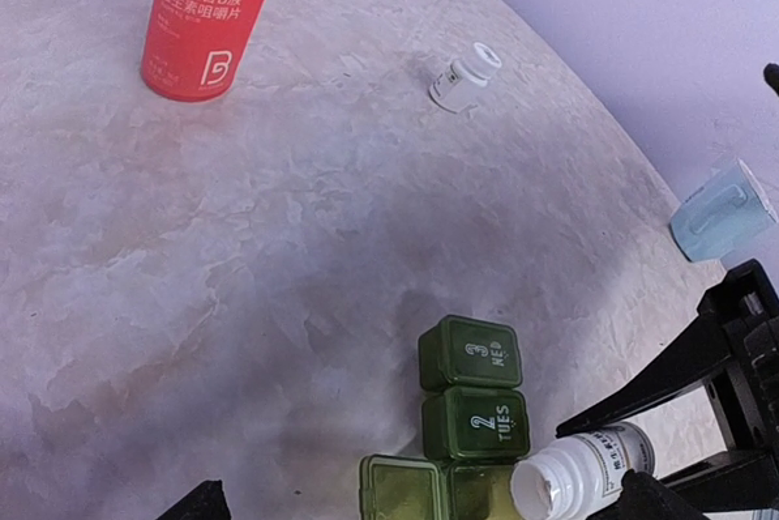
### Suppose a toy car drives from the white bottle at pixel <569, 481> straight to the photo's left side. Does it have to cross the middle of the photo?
yes

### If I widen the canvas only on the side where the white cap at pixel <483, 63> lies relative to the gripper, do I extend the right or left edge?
right

